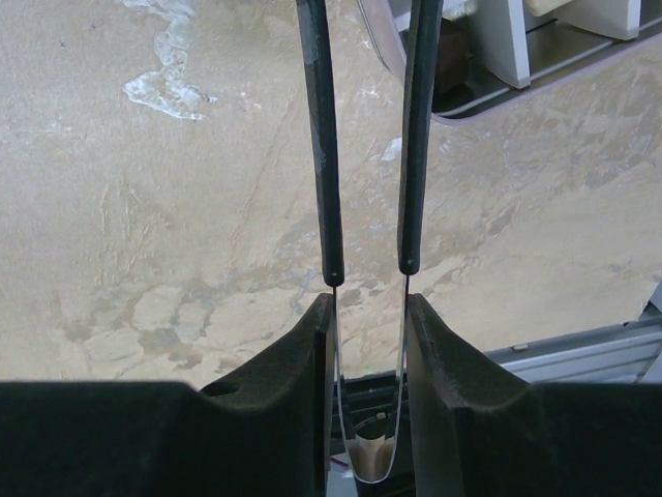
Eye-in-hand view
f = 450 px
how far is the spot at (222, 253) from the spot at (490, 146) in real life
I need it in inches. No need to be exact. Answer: About 7in.
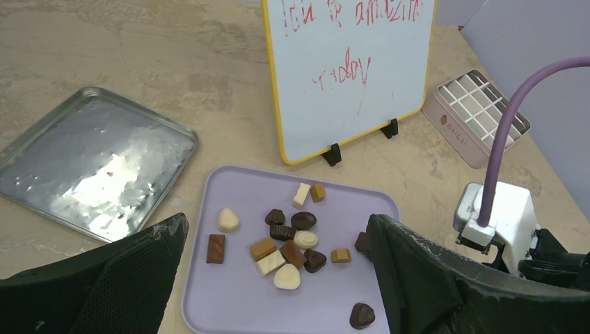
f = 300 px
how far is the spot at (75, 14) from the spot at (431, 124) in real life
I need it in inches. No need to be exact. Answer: About 27in.
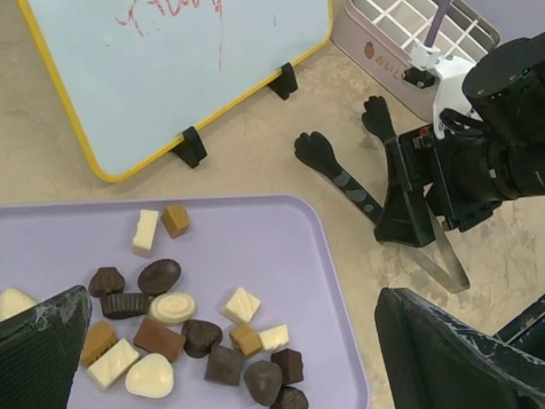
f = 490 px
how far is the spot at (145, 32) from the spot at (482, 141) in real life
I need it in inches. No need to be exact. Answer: About 11in.
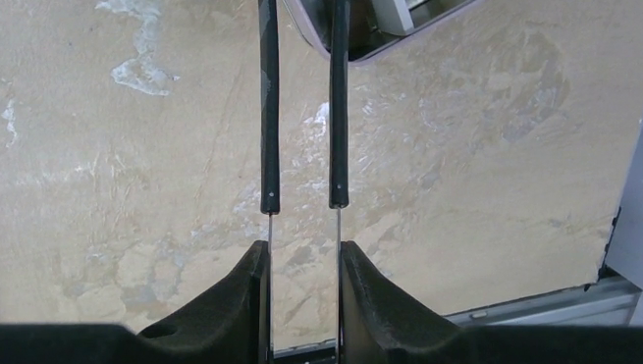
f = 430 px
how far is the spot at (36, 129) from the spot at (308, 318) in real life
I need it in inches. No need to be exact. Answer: About 10in.
